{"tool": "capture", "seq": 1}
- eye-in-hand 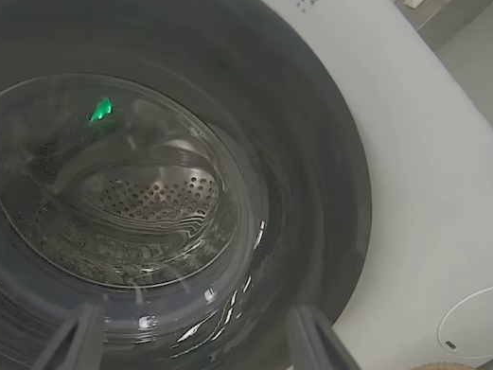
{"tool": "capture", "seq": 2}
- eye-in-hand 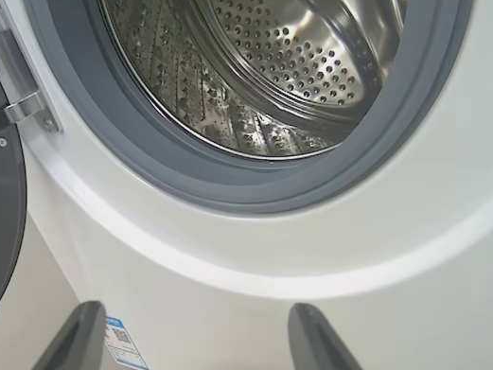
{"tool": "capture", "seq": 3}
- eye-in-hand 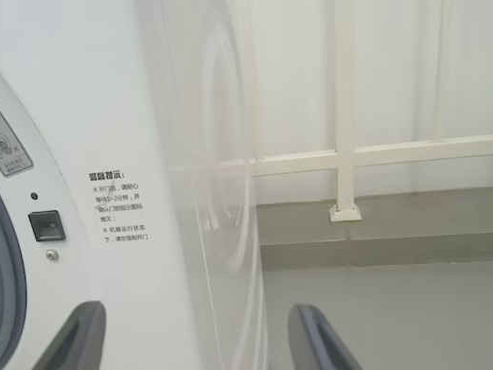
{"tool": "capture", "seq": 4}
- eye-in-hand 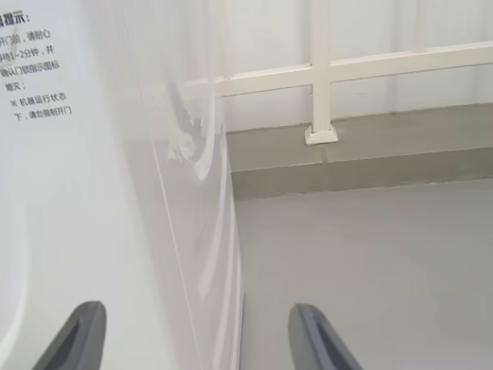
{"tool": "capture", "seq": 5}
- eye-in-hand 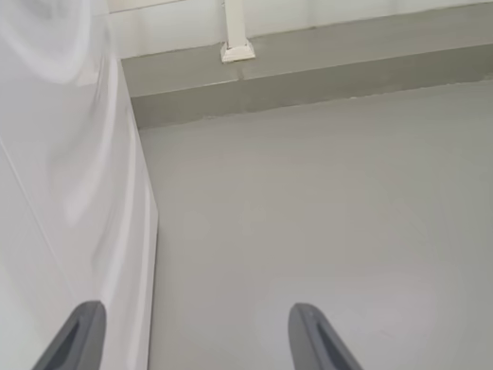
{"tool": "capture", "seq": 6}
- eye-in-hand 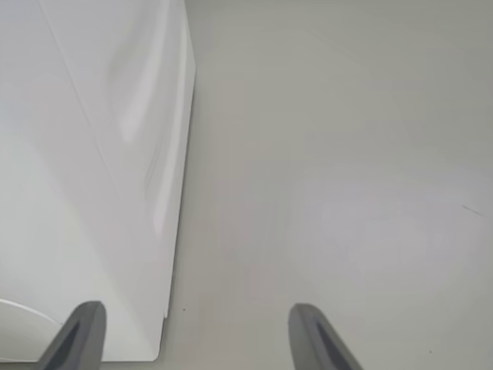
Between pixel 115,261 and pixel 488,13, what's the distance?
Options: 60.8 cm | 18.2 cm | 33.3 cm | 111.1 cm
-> 60.8 cm
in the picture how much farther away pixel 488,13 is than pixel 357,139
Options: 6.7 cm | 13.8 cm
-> 13.8 cm
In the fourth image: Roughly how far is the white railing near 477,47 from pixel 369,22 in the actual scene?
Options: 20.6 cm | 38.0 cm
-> 20.6 cm
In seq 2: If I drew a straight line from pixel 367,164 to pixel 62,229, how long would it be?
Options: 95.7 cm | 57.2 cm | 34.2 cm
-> 34.2 cm
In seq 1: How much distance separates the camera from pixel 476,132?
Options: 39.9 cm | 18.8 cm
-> 39.9 cm
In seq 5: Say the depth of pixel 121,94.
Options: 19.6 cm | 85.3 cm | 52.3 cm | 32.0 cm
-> 52.3 cm
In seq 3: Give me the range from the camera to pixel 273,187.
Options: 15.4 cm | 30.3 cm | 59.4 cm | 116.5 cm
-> 116.5 cm
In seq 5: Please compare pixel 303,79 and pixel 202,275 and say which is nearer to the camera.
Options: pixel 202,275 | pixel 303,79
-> pixel 202,275
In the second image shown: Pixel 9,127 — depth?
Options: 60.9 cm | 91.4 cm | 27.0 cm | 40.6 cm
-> 40.6 cm
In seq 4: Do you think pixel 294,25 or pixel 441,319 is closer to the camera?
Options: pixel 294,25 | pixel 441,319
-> pixel 441,319
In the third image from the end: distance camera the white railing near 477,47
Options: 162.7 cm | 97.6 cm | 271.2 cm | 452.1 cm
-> 97.6 cm
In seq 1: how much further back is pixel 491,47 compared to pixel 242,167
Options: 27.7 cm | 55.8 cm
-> 55.8 cm
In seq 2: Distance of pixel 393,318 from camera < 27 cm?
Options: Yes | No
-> No
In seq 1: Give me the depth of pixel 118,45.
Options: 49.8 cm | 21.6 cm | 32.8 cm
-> 32.8 cm
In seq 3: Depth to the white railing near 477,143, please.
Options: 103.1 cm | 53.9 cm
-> 103.1 cm
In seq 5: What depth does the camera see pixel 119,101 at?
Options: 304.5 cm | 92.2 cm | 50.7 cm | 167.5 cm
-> 50.7 cm
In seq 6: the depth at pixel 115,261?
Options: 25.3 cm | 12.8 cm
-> 25.3 cm
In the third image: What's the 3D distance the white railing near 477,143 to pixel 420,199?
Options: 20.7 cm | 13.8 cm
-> 20.7 cm
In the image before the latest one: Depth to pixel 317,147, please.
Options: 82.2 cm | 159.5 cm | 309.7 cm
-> 82.2 cm
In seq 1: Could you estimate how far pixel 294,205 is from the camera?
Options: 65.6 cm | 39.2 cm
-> 39.2 cm
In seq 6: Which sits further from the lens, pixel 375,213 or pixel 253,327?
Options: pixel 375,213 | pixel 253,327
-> pixel 375,213
